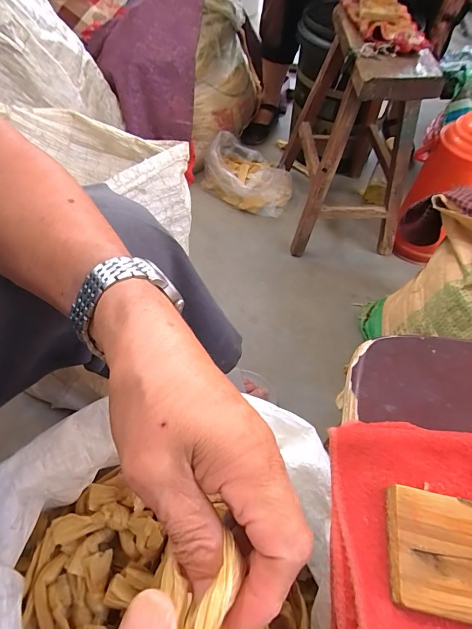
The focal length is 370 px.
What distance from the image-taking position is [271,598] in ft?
0.487

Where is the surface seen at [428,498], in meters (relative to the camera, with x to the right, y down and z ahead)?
(0.115, 0.110, 0.227)

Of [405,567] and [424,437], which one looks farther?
[424,437]

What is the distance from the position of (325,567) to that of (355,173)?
3.943 feet

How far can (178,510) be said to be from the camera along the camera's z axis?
6.16 inches

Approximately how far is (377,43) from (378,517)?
31.64 inches

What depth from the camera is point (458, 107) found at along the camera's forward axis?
0.994 metres

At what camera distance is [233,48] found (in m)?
1.113

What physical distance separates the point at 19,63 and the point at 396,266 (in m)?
0.971

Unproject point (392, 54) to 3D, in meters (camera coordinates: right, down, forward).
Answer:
(0.285, -0.473, 0.681)

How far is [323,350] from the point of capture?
2.694 ft

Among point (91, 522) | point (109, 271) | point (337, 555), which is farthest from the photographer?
point (91, 522)

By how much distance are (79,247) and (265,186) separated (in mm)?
901

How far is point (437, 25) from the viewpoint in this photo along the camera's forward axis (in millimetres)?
1031

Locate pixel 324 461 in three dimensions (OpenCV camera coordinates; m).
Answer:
(0.066, 0.110, 0.282)

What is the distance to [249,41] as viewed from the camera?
125.4 cm

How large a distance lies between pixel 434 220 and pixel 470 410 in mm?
442

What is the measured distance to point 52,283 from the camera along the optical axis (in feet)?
0.752

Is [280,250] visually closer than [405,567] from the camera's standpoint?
No

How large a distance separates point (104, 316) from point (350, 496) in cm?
19.0

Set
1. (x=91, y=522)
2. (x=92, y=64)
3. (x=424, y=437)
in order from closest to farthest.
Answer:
(x=424, y=437)
(x=91, y=522)
(x=92, y=64)

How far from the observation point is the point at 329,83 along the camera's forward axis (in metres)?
0.946

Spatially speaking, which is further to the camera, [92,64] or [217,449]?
[92,64]
